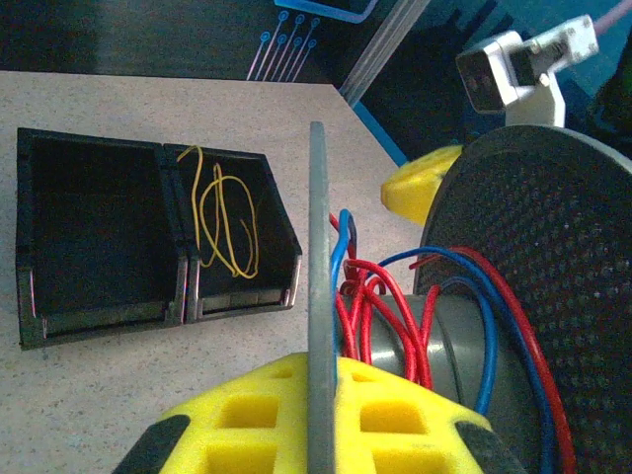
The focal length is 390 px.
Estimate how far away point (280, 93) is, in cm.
71.6
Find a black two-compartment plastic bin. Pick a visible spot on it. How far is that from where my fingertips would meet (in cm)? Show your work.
Where the fingertips would meet: at (321, 377), depth ≈ 9.3 cm
Black two-compartment plastic bin: at (106, 252), depth ≈ 38.0 cm
Ahead = object depth − fingertip depth = 38.0 − 9.3 = 28.7 cm
Right of the fingertips ≈ -21.0 cm
Down from the fingertips ≈ -1.8 cm
Straight-line distance = √(ahead² + right² + down²) = √(28.7² + (-21.0)² + (-1.8)²) = 35.6 cm
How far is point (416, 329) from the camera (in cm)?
10.6
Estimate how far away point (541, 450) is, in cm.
9.9
